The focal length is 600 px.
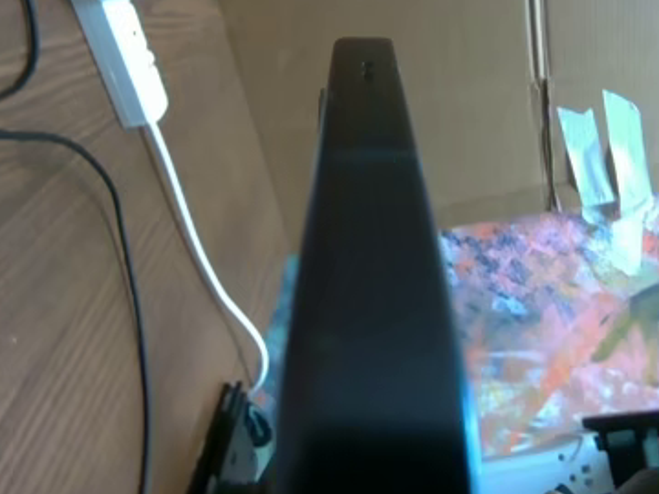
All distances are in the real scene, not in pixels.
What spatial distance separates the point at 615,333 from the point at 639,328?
44 mm

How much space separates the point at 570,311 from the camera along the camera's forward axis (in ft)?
3.489

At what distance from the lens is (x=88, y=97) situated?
46.3 centimetres

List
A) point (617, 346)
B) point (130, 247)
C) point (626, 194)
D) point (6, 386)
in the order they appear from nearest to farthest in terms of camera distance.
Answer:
point (6, 386) < point (130, 247) < point (626, 194) < point (617, 346)

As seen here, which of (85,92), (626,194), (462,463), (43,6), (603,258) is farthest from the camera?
(603,258)

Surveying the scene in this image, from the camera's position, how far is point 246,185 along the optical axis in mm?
821

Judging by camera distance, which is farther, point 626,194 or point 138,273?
point 626,194

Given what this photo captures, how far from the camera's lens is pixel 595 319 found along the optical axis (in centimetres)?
107.0

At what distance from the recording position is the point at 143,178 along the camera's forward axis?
0.533 m

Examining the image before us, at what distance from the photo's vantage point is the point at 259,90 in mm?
894

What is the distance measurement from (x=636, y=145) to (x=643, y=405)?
1.877ft

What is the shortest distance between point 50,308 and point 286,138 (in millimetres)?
592

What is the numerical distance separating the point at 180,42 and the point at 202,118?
86 millimetres

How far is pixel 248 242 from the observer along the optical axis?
0.788m

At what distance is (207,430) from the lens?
22.75 inches

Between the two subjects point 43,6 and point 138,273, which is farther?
point 138,273

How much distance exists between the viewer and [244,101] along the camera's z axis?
88.0cm

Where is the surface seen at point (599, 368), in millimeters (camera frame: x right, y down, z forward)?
(523, 236, 1127)

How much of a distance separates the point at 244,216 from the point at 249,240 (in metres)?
0.033

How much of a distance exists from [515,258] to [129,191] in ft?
2.332

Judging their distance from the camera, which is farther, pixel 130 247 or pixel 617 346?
pixel 617 346

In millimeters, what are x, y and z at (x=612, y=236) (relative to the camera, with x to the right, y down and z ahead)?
(483, -17, 985)

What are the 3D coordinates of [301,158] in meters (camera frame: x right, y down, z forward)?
(-0.044, -0.140, 0.942)
